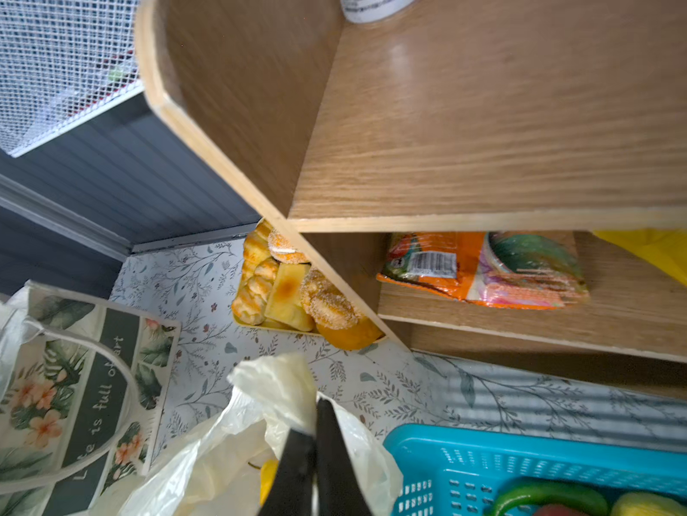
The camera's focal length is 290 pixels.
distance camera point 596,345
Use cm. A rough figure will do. 20 centimeters.
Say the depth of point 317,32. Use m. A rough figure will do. 0.14 meters.
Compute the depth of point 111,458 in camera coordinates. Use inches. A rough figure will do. 17 inches.
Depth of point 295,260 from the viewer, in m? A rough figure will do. 0.45 meters.
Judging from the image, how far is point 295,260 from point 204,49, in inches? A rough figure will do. 15 inches.
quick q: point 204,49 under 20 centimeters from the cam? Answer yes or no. Yes.
